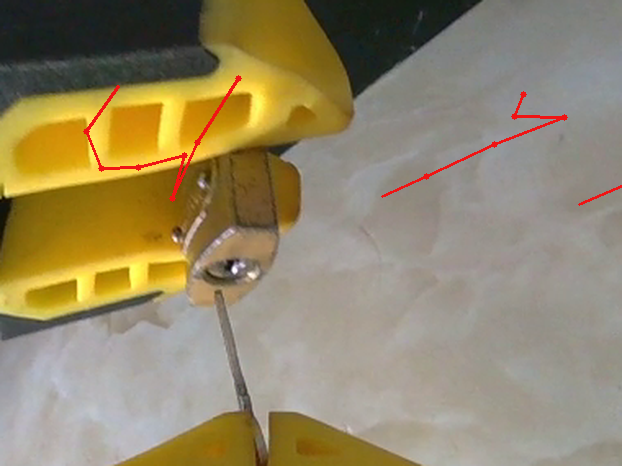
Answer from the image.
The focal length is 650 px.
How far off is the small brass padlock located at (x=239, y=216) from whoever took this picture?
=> 9.5 cm
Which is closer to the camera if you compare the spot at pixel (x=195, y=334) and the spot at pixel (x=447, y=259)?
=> The spot at pixel (x=447, y=259)
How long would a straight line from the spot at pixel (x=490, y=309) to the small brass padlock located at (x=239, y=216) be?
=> 5.8 cm
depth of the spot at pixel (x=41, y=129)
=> 8.2 cm
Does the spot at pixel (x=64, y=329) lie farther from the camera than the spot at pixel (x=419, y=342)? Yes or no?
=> Yes
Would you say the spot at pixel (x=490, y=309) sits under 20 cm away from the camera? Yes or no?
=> Yes
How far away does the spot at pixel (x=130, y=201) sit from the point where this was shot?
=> 11.6 cm
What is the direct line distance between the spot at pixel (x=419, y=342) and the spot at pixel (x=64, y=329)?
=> 16.4 cm
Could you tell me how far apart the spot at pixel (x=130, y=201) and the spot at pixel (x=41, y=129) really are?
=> 3.5 cm
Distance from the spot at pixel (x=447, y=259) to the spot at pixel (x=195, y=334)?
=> 8.3 cm
